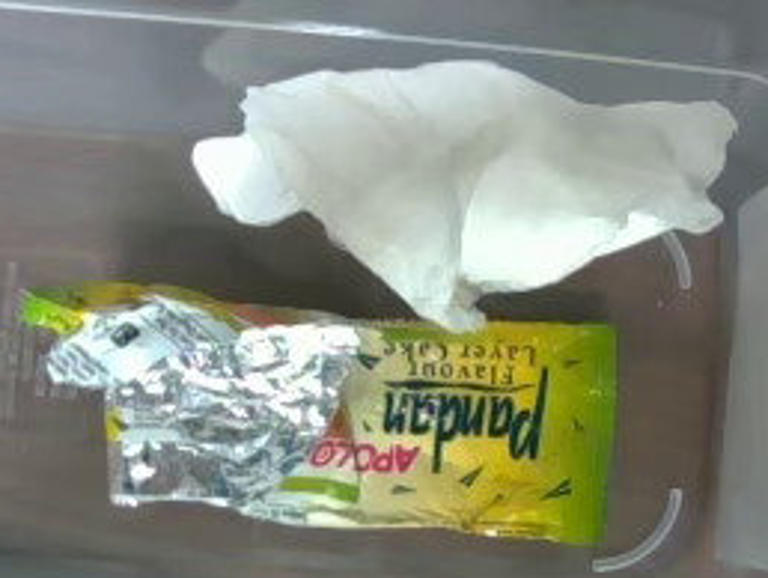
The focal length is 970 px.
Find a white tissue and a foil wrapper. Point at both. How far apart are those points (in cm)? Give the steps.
White tissue: at (480, 180), depth ≈ 20.6 cm
Foil wrapper: at (221, 391), depth ≈ 22.0 cm
Offset in the image plane ≈ 7.4 cm
Depth offset = 22.0 − 20.6 = 1.4 cm
Total distance = √(offset in the image plane² + depth offset²) = √(7.4² + 1.4²) = 7.5 cm
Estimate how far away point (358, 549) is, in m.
0.257
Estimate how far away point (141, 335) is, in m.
0.210
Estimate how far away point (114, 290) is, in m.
0.222
